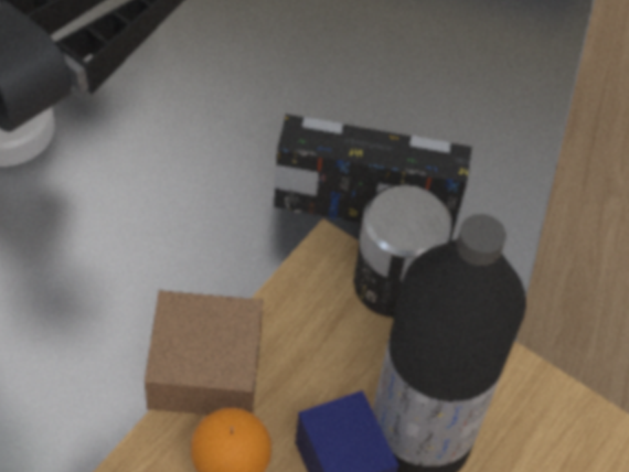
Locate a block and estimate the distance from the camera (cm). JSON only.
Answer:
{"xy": [344, 452], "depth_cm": 100.6}

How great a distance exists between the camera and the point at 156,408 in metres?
1.08

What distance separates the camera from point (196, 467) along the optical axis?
101.9cm

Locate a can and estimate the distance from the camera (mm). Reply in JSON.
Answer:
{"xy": [395, 242], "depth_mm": 1059}

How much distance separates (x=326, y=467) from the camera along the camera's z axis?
999 mm

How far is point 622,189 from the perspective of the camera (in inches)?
86.01

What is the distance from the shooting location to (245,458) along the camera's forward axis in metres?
1.00

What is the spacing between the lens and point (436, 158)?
1.13 metres

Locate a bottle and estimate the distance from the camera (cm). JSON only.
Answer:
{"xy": [448, 350], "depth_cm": 86.9}
